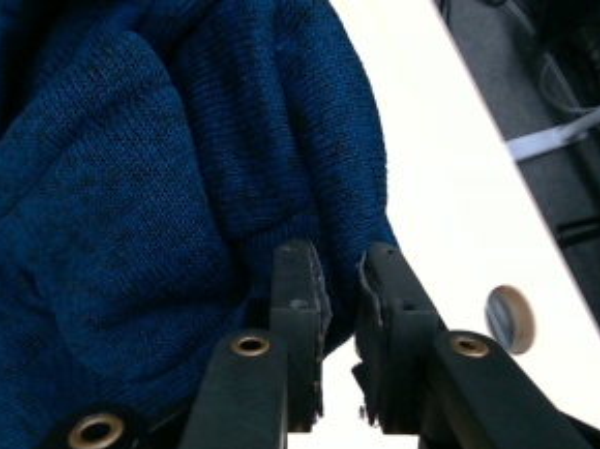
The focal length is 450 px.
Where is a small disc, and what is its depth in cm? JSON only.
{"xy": [510, 317], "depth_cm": 32.7}
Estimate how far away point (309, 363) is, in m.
0.079
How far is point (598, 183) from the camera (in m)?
1.560
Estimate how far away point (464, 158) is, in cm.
35.0
